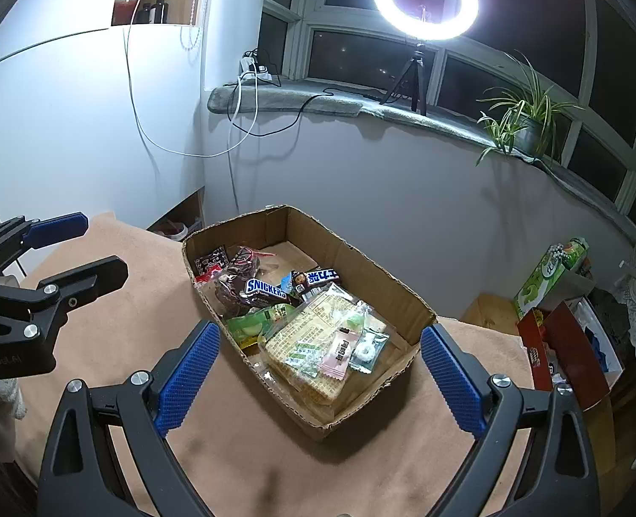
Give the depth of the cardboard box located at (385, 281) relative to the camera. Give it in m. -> 0.285 m
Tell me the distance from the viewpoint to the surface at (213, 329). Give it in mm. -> 105 mm
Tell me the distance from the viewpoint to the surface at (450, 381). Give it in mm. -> 81 mm
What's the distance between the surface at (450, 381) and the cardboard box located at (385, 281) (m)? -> 0.207 m
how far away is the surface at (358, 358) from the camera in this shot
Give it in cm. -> 22.0 cm
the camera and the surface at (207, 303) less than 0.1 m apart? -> no
